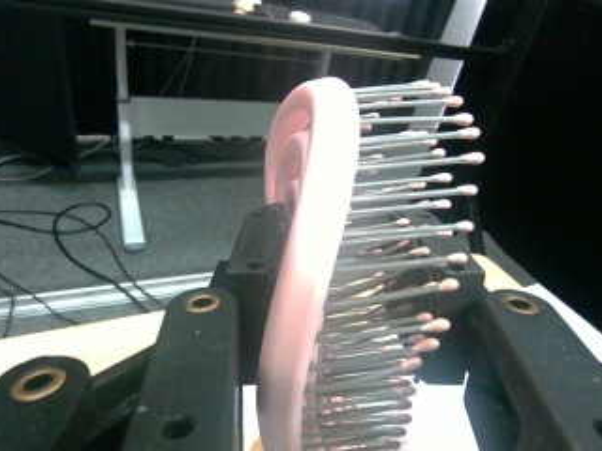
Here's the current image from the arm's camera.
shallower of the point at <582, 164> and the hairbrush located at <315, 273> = hairbrush located at <315, 273>
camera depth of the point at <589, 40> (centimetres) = 112.7
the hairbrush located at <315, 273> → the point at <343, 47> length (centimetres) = 111.4
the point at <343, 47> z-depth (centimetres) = 106.6
